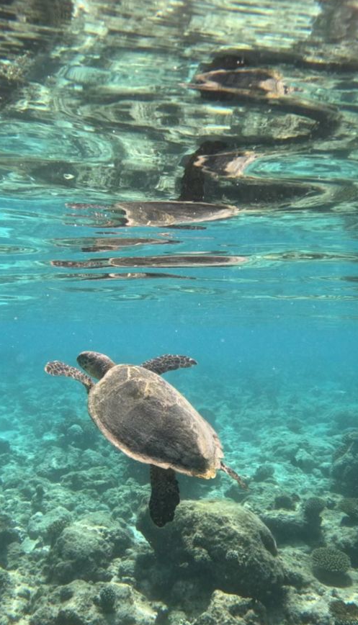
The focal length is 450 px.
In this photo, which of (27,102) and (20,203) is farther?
(20,203)

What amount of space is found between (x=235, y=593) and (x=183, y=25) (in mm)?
9206

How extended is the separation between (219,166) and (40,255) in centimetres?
1126

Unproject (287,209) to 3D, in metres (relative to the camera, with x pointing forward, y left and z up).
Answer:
(14.08, -3.27, 3.04)

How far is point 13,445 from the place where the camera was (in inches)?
908

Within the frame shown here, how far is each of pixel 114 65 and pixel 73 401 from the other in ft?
92.8

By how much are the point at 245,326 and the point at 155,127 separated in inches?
1939

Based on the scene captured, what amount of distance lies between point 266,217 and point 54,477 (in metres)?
12.9

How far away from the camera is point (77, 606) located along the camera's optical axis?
7.57 m

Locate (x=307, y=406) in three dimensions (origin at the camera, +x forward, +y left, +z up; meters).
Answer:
(34.34, -9.86, -7.32)

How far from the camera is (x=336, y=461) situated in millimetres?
18356

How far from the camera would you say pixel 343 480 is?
16642 mm

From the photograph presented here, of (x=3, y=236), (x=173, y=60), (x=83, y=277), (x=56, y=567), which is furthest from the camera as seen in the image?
(x=83, y=277)

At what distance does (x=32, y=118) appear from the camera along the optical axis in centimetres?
867

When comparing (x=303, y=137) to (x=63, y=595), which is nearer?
(x=63, y=595)

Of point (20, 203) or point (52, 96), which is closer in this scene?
point (52, 96)

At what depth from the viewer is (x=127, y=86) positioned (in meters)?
7.87

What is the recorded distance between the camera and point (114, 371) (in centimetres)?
767

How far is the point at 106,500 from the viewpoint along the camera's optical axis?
48.6 feet

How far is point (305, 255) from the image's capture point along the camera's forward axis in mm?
19914

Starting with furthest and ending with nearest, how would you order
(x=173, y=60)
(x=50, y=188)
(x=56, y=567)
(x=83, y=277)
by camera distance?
(x=83, y=277) > (x=50, y=188) > (x=56, y=567) > (x=173, y=60)

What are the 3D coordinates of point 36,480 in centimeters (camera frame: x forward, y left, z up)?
(1668, 556, -656)

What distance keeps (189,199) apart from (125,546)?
30.4 ft
